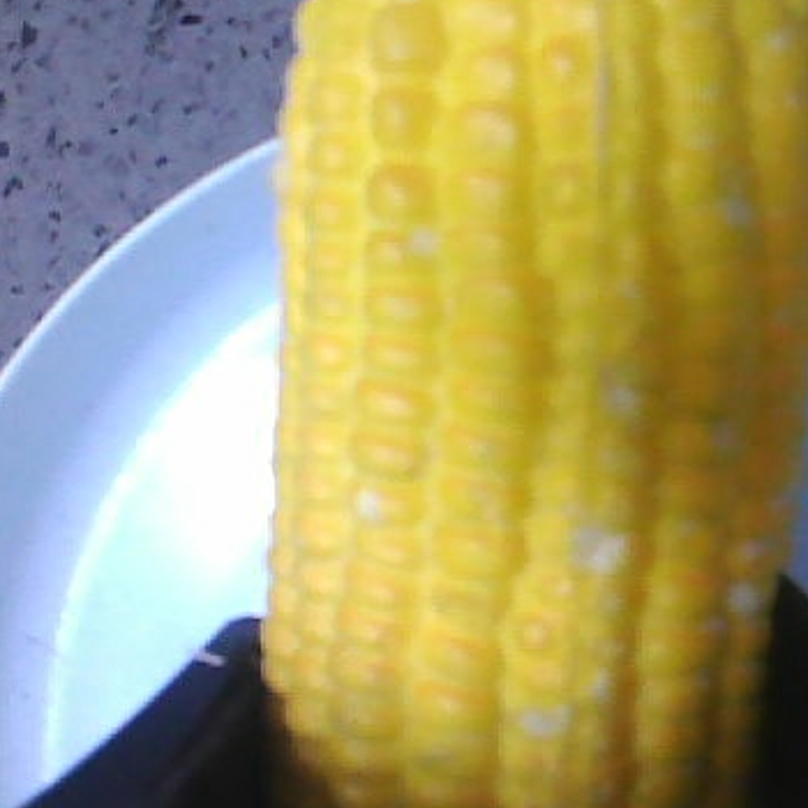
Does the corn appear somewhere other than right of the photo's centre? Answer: No
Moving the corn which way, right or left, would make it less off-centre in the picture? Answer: Left
